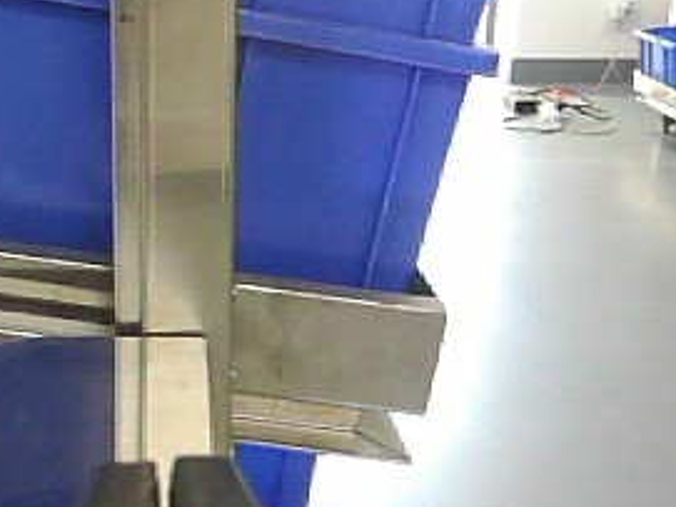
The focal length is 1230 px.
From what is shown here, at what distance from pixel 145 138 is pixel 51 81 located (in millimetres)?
105

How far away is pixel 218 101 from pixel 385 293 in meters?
0.174

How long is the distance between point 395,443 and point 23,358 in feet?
0.859

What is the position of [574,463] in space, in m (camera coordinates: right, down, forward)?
(0.376, 0.338, 2.090)

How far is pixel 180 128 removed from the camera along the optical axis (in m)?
0.611

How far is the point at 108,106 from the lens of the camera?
2.281 ft

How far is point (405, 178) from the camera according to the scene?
0.735 metres

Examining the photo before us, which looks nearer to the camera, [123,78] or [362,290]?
[123,78]

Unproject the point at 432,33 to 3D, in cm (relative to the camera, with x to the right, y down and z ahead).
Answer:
(5.2, -12.3, 70.9)

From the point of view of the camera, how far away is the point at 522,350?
2498 millimetres

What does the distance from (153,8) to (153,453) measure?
215 millimetres

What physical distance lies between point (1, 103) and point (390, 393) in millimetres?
277

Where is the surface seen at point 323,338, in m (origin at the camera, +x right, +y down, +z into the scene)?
(-0.008, 0.048, 0.710)

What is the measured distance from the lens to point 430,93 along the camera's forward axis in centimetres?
72.0

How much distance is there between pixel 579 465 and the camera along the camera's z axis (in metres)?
2.082

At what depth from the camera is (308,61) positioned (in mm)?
701

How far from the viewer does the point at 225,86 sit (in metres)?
0.605

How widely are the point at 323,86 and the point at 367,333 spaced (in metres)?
0.142

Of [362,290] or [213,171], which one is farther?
[362,290]

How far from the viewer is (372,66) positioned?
0.708m
